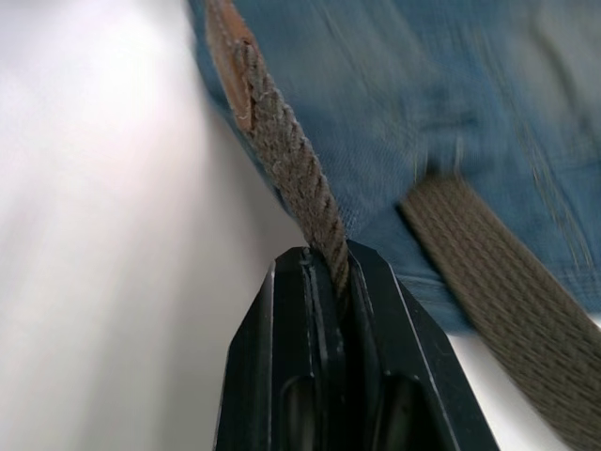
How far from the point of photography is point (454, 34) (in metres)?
0.210

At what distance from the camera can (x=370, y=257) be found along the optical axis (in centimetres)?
7.4

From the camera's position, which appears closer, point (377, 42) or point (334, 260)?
point (334, 260)

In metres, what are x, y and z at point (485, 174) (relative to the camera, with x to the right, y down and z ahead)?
(0.086, -0.022, 0.169)

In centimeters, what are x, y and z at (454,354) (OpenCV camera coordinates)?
(2.5, 2.2, 6.0)

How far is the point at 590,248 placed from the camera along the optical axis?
0.160 m

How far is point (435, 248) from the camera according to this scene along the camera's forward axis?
14.3 cm

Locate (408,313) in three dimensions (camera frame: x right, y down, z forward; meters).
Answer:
(0.019, 0.016, 0.064)

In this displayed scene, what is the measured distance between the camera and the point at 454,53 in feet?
0.668

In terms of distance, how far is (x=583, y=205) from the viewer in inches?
6.80

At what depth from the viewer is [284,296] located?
65 mm

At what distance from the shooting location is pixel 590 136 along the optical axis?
0.192m

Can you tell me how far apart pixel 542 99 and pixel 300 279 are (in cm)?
20.9

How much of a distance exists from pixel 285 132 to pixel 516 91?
0.184 meters

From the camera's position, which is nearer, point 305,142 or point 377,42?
point 305,142

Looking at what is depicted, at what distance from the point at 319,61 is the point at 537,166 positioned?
12.1cm

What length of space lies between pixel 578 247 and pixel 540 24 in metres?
0.146

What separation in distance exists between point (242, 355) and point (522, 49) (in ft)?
0.804

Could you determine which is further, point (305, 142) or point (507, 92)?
point (507, 92)

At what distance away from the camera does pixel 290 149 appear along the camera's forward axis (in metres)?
0.080
